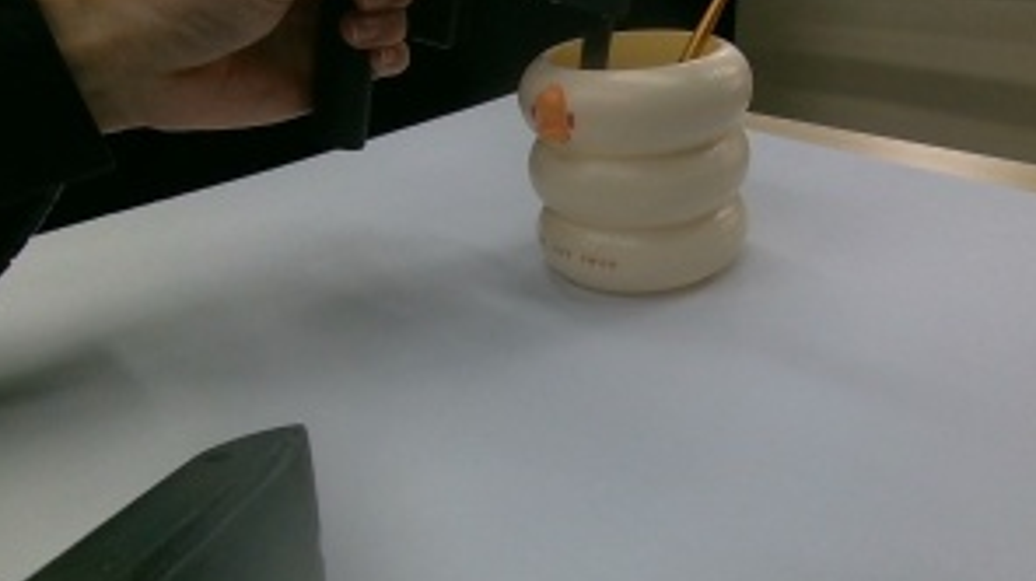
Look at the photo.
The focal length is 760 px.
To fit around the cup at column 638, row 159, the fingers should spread 96 mm.
